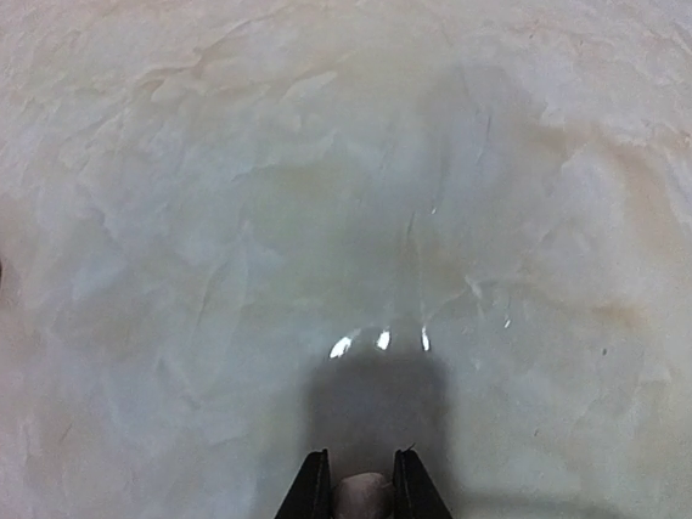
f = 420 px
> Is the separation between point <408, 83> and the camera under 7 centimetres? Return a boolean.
False
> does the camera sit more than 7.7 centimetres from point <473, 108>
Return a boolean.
True
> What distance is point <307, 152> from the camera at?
Approximately 12.4 centimetres
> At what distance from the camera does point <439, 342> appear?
Approximately 10.5 centimetres
